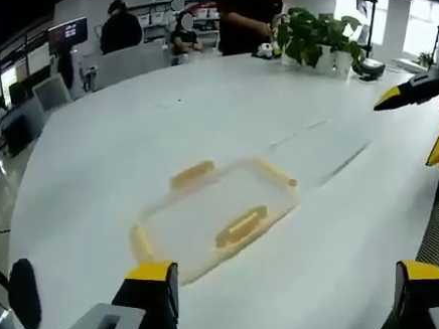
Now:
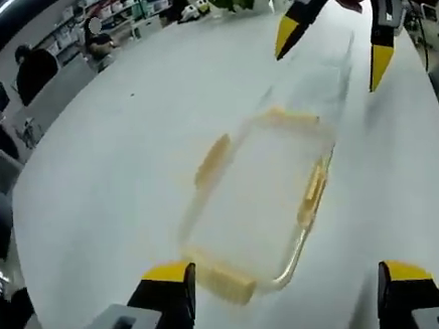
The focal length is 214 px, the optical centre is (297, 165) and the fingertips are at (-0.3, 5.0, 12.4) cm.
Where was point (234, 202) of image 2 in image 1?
[191, 212]
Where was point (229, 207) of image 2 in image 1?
[185, 213]
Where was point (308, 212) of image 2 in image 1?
[230, 244]
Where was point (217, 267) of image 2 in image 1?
[150, 247]
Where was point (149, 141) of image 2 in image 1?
[167, 141]
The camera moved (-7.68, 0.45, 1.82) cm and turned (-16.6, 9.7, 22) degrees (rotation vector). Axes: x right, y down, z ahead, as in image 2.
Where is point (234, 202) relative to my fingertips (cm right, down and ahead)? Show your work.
Same point in image 1: (191, 212)
Lens distortion: too large to triangulate
Estimated depth ~ 18.8 cm
Right of the camera ~ -5.8 cm
Down from the camera ~ 3.4 cm
From the fingertips = (right, down, depth) - fingertips = (-5.8, 3.4, 18.8) - (-0.3, 5.0, 12.4) = (-5.5, -1.6, 6.4) cm
Between the fingers? no
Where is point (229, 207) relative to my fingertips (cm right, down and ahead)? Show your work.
Same point in image 1: (185, 213)
Lens distortion: too large to triangulate
Estimated depth ~ 18.5 cm
Right of the camera ~ -6.2 cm
Down from the camera ~ 3.8 cm
From the fingertips = (right, down, depth) - fingertips = (-6.2, 3.8, 18.5) - (-0.3, 5.0, 12.4) = (-5.9, -1.2, 6.1) cm
Between the fingers? no
